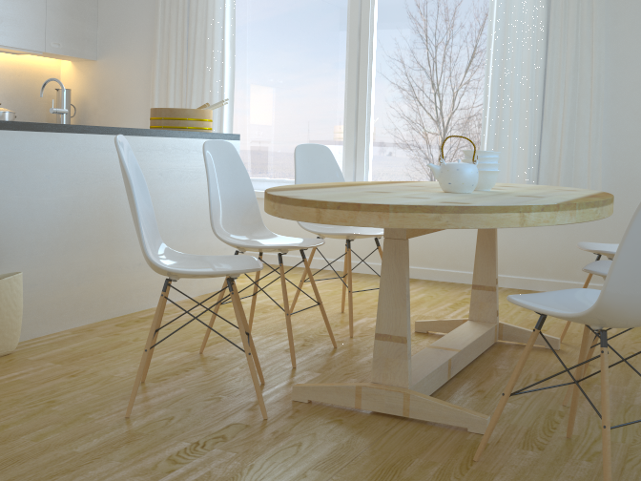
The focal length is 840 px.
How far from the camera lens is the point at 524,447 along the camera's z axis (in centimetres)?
259

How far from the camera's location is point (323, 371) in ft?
11.0

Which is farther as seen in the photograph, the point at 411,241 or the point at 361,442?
the point at 411,241

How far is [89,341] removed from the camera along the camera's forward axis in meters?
3.71

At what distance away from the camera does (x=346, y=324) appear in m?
4.27

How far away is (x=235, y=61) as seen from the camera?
20.7 ft

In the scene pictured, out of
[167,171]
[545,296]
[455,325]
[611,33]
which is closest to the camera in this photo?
[545,296]

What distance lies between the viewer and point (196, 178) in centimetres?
479

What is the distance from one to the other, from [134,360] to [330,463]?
1.29 m

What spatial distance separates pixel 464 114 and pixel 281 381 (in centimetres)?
310

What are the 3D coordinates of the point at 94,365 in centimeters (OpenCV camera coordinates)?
(-89, 49, 332)

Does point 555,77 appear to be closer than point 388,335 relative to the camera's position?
No

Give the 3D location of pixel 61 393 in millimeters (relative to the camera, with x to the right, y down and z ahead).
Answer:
(-897, 529, 2934)

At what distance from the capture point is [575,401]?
261 centimetres

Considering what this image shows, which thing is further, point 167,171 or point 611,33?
point 611,33

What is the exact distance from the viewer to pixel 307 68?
244 inches

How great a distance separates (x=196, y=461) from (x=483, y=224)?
104 centimetres

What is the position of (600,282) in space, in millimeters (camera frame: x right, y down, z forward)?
(1755, 263, 5371)

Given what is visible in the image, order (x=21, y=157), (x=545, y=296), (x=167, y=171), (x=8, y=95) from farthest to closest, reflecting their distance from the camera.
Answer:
(x=8, y=95)
(x=167, y=171)
(x=21, y=157)
(x=545, y=296)

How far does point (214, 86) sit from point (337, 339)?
3021 millimetres

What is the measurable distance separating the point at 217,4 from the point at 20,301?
350cm

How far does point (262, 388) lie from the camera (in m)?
3.09

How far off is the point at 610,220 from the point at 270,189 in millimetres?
3100
